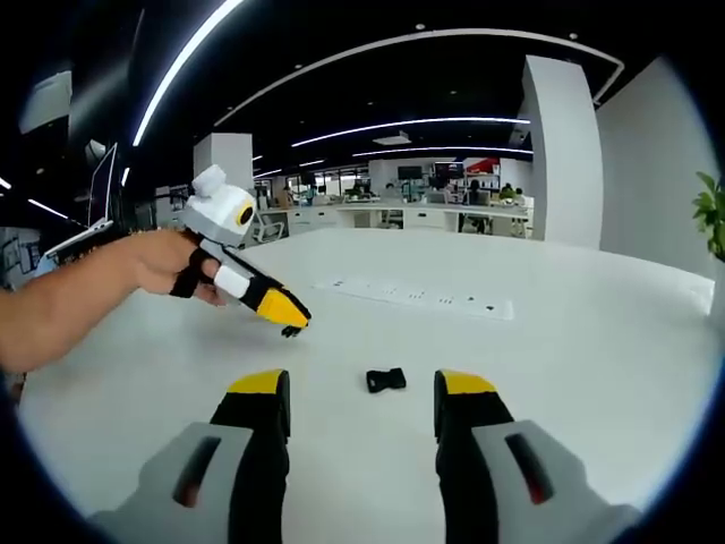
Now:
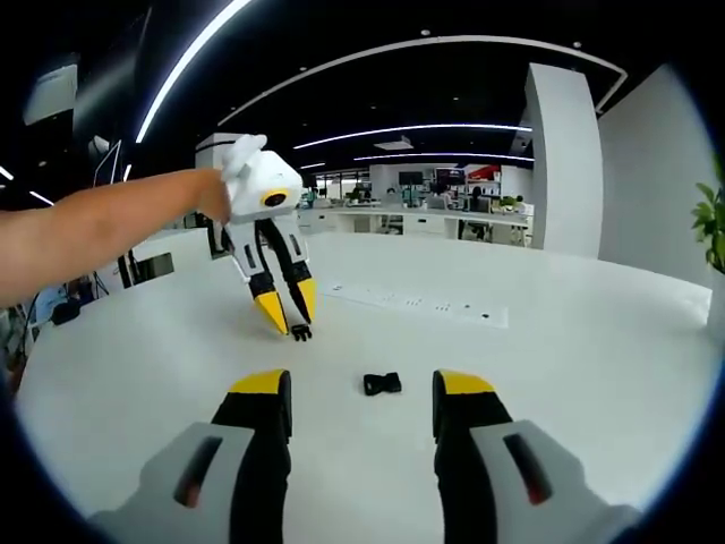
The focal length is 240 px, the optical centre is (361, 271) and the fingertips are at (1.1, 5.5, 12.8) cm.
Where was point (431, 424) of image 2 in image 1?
[432, 423]
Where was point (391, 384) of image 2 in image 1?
[395, 380]
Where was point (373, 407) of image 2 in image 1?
[376, 404]
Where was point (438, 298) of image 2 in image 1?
[442, 291]
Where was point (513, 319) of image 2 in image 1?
[518, 311]
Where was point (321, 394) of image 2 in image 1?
[322, 392]
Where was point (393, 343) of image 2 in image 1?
[397, 338]
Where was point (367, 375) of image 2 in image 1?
[370, 372]
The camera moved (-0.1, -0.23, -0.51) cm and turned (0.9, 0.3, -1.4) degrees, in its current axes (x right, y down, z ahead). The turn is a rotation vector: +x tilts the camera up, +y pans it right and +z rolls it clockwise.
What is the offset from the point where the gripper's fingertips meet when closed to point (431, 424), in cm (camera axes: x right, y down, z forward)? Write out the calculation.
Match in image 1: (432, 423)
Lens distortion: too large to triangulate
Depth by eye ≈ 13.5 cm
Right of the camera ≈ 4.8 cm
Down from the camera ≈ 10.4 cm
From the fingertips = (right, down, depth) − fingertips = (4.8, 10.4, 13.5) − (1.1, 5.5, 12.8) = (3.7, 4.9, 0.7) cm
Would the fingertips close on that exact spot? no
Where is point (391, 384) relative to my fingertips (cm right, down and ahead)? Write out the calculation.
Match in image 1: (395, 380)
Lens distortion: small
Without the rotation = (395, 380) rotated by (-0.9, -0.3, 1.4) degrees = (391, 385)
Shift in y = 385 − 384 = 1 px, too small to triangulate
Depth by eye ≈ 16.9 cm
Right of the camera ≈ 2.3 cm
Down from the camera ≈ 8.7 cm
From the fingertips = (right, down, depth) − fingertips = (2.3, 8.7, 16.9) − (1.1, 5.5, 12.8) = (1.2, 3.2, 4.1) cm
Would the fingertips close on that exact spot? no
